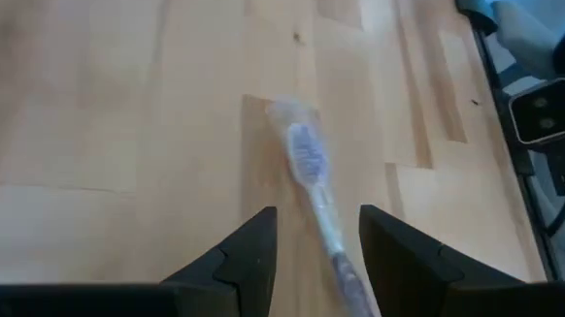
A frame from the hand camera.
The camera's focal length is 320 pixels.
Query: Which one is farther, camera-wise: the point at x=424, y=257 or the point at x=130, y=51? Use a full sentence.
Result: In terms of distance to the camera, between the point at x=424, y=257 and the point at x=130, y=51 the larger belongs to the point at x=130, y=51.
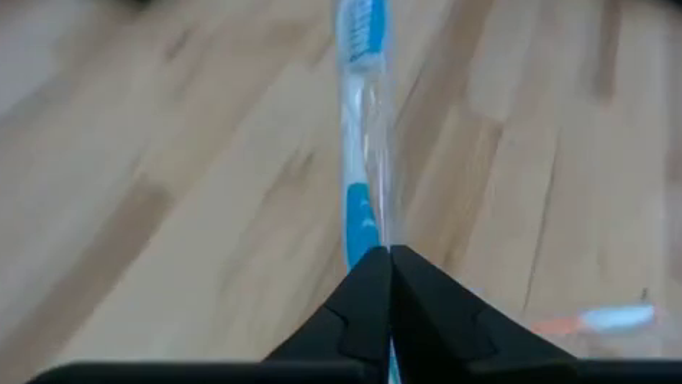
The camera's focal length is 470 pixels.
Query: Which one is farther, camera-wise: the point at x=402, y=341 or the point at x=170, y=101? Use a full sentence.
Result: In terms of distance to the camera, between the point at x=402, y=341 and the point at x=170, y=101 the larger belongs to the point at x=170, y=101.
